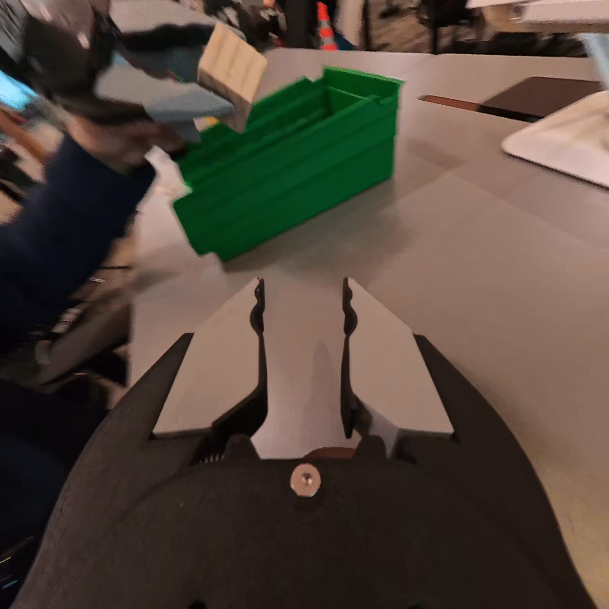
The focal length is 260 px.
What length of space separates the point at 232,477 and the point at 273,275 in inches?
10.49

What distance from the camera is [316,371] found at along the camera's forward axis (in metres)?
0.22

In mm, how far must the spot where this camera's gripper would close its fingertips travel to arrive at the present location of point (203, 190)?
187

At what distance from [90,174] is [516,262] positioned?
43.0 cm

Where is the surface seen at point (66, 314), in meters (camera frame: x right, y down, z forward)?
(-1.685, 0.071, 1.808)

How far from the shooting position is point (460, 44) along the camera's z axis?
2.20m

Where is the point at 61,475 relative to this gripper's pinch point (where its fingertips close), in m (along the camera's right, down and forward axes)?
(-0.263, 0.200, 0.123)

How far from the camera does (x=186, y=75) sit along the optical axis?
9.04 inches

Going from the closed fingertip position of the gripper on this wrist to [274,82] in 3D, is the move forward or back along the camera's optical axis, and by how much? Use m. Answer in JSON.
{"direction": "forward", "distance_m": 0.744}

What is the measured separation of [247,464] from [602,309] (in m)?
0.26

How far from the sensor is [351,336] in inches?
3.61

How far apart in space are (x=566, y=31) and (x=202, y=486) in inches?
14.73

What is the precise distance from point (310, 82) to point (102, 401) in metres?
1.50

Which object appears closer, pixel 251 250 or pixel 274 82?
pixel 251 250

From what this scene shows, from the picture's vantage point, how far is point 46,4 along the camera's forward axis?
0.19 m

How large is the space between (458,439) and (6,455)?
0.42 meters

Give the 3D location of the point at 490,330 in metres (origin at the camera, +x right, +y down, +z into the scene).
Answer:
(0.141, 0.020, 0.194)

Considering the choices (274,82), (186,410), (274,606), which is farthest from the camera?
(274,82)

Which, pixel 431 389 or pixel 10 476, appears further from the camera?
pixel 10 476

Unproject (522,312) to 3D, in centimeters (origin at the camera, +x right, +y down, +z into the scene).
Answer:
(16.6, 0.6, 19.5)

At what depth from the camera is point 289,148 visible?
0.27 meters

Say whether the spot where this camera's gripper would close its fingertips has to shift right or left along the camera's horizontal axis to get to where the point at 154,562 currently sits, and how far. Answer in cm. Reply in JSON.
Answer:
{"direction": "left", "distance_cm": 2.3}

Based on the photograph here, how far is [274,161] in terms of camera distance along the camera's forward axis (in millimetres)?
273

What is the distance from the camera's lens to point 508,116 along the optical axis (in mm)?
370

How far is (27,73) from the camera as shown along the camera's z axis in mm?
196

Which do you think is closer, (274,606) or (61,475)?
(274,606)

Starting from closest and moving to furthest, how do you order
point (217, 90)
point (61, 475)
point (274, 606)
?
point (274, 606)
point (217, 90)
point (61, 475)
